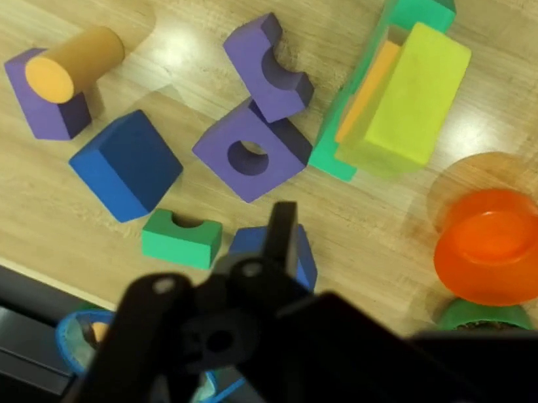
**If a laser pointer held at the smaller green arch @ column 183, row 245 put its dot on the orange cylinder @ column 78, row 62, in which direction across the image was it shining, left or right?**
left

**Suppose the orange arch @ column 368, row 91 were placed in the smaller green arch @ column 183, row 245's spot. Would it appear larger in the camera image than it does now?**
no

**Pushing the yellow triangle @ column 421, row 99 over toward the smaller green arch @ column 183, row 245: left or right, camera view?**
left

**If the camera moved only as far as the yellow triangle @ column 421, row 99 is away, would it still fall short of the smaller green arch @ column 183, row 245?**
yes

**Would tapping the orange cylinder @ column 78, row 62 from the left move it closer to the middle of the image?**
yes

